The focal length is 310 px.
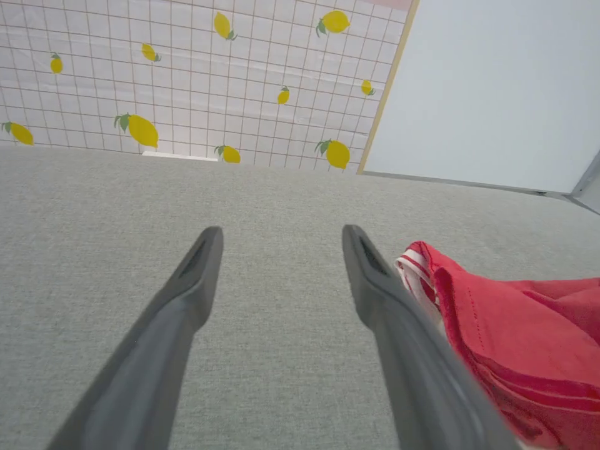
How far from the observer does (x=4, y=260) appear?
8.07 inches

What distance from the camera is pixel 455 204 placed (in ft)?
1.47

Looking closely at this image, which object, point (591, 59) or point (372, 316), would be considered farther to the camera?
point (591, 59)

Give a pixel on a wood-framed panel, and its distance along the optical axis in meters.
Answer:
[510,96], 1.172 meters

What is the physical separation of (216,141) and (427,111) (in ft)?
2.56

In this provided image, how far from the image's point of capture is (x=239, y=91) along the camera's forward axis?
823 millimetres

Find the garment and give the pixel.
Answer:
(528, 338)

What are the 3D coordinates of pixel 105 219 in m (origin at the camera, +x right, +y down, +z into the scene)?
(-0.178, -0.005, 0.262)

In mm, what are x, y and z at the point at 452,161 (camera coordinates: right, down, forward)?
(627, -263, 1297)

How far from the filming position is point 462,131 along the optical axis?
4.017ft

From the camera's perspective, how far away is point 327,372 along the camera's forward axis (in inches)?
7.67

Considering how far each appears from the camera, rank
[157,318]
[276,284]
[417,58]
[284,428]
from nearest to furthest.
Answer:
[157,318]
[284,428]
[276,284]
[417,58]

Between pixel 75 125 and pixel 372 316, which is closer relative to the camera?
pixel 372 316

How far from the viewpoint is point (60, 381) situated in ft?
0.51

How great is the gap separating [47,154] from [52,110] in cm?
58.5

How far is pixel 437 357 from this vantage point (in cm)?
6.5

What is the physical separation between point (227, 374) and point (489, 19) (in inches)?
51.14

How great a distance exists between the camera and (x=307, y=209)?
13.45 inches

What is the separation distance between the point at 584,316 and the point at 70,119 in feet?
3.58
